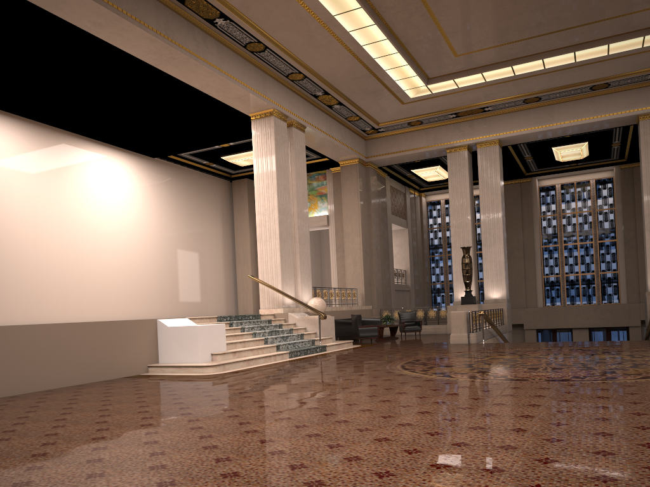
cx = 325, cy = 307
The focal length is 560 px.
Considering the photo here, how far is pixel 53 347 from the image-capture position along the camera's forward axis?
8294 mm

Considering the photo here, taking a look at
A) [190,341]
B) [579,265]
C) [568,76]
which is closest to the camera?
[190,341]

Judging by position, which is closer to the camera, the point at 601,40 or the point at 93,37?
the point at 93,37

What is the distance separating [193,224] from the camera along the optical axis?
66.8ft

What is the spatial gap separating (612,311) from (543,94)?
10.1 meters

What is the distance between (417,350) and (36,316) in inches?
386

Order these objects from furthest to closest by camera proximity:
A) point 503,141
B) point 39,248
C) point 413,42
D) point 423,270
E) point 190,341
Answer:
point 423,270, point 503,141, point 39,248, point 413,42, point 190,341

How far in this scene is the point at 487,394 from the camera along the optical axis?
232 inches

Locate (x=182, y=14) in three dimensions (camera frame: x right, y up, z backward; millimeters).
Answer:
(-2912, 5988, -11429)

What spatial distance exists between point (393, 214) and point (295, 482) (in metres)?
21.0

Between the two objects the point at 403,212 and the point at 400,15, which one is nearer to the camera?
the point at 400,15

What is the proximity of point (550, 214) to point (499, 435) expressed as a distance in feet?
75.1

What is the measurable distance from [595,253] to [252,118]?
16323mm

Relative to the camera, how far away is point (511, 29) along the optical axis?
13.3m

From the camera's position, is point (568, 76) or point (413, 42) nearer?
point (413, 42)

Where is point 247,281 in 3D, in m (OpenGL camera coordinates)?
(-3.04, 1.04, -22.05)

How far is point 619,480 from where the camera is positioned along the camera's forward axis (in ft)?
9.51

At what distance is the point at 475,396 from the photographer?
5.81 meters

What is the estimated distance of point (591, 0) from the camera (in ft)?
39.8

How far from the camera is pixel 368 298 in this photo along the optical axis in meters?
20.2

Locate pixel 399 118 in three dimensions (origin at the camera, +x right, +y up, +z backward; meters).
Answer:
(2.50, 6.35, -18.72)

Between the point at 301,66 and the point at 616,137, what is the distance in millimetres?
11822

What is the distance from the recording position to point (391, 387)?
677 cm
